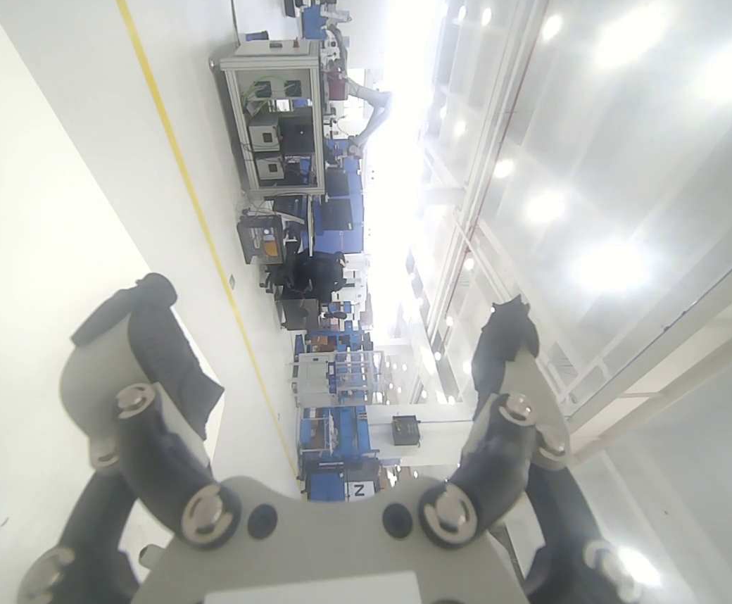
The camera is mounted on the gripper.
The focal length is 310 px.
[INFO] the surface at (379, 338) observed depth: 24.9 feet
[INFO] est. distance the surface at (122, 99) to the surface at (172, 162): 1.5 feet
[INFO] the surface at (172, 162) camera distance: 6.1 feet
[INFO] Euclidean the surface at (25, 184)–the surface at (676, 386): 20.8 feet
